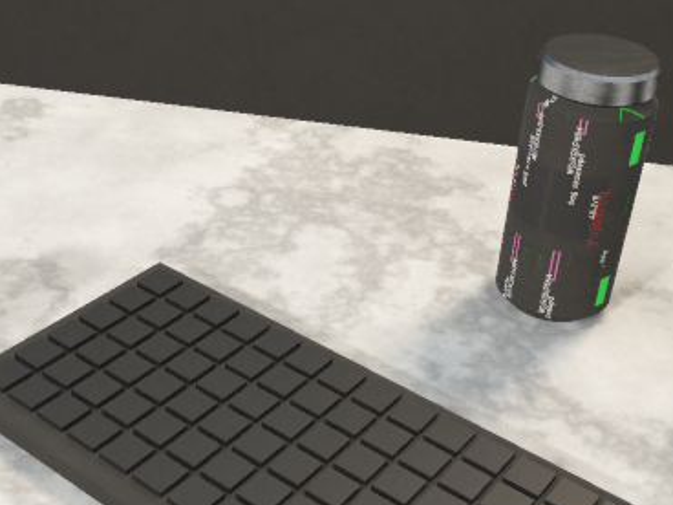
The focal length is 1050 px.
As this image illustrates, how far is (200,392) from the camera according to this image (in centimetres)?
45.5

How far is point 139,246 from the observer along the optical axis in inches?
22.89

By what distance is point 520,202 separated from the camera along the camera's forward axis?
519 millimetres

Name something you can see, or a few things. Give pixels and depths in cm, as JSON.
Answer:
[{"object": "jar", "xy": [576, 174], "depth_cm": 49.1}]

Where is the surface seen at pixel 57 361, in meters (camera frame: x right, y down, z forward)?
(-0.125, 0.049, 0.467)

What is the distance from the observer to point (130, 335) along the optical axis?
0.486 meters

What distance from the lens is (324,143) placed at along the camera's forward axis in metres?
0.699

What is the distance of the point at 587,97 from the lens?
47.4 centimetres

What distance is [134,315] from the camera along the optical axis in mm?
504

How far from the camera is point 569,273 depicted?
520 millimetres
